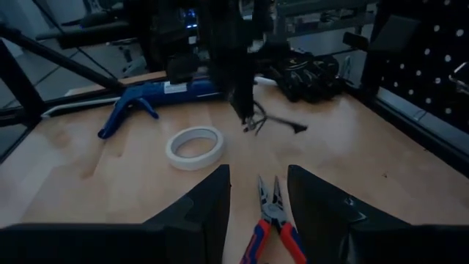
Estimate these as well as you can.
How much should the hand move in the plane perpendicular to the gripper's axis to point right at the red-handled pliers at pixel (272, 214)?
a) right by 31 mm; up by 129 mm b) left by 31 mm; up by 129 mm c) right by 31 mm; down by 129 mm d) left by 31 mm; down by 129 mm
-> c
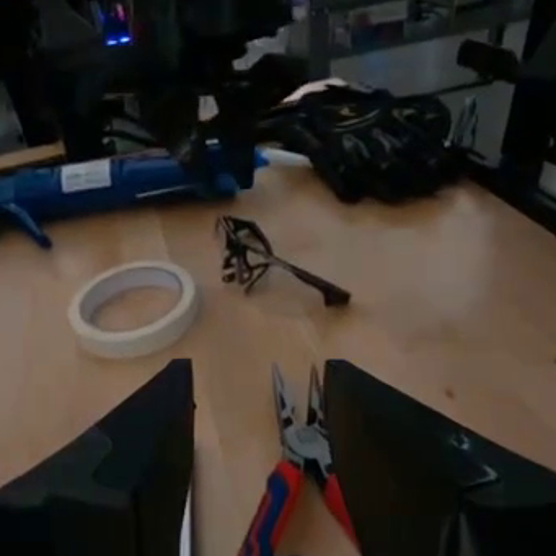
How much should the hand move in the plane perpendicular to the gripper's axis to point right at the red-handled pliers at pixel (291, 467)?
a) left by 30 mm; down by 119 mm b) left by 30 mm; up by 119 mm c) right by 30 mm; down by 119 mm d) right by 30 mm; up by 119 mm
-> c
